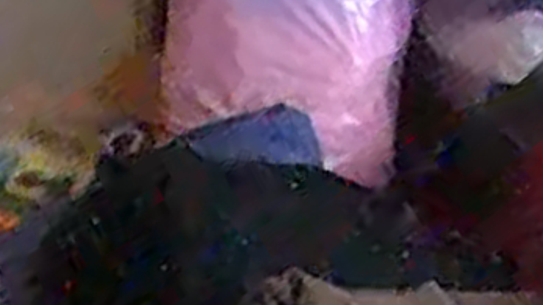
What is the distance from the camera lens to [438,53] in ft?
3.317

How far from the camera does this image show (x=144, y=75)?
3.381ft

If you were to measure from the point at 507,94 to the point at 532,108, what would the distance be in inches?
0.93

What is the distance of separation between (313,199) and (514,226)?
14.8 cm

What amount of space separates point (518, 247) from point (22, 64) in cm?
44.2

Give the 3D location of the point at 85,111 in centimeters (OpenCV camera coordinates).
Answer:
(-15.3, -3.3, 103.1)

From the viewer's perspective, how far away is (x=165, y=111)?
1.006 m

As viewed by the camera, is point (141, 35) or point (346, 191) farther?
point (141, 35)

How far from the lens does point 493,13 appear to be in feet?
3.289

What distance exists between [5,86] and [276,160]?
25.1 cm

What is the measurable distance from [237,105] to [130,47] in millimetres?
110

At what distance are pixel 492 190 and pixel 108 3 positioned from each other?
36.1cm

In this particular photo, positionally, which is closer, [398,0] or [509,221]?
[509,221]

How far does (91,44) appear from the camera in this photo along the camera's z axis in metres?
1.047

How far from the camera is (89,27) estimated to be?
41.37 inches

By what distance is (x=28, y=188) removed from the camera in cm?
100.8

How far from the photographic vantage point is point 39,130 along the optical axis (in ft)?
3.409

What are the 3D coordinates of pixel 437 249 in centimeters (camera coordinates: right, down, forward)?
(11.5, 6.7, 89.5)

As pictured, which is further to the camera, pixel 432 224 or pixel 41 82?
pixel 41 82

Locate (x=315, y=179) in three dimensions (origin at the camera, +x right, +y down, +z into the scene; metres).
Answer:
(0.033, 0.020, 0.952)

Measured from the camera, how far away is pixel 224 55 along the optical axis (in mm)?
995
